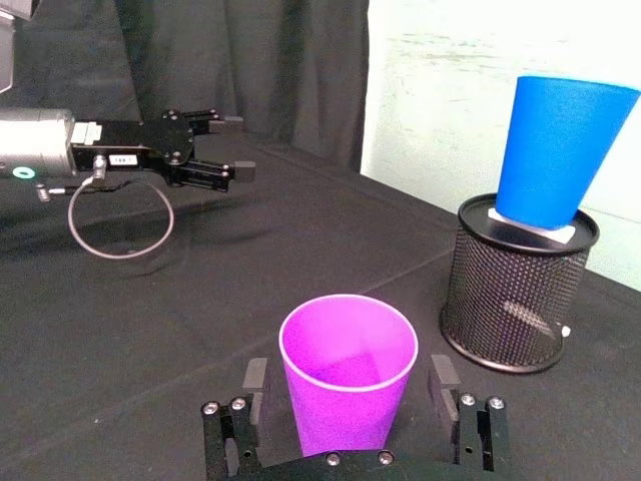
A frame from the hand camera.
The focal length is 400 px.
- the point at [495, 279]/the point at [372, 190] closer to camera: the point at [495, 279]
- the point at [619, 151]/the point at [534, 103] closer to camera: the point at [534, 103]
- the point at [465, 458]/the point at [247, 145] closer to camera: the point at [465, 458]
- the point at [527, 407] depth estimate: 24 centimeters
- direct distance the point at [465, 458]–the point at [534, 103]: 19 centimeters
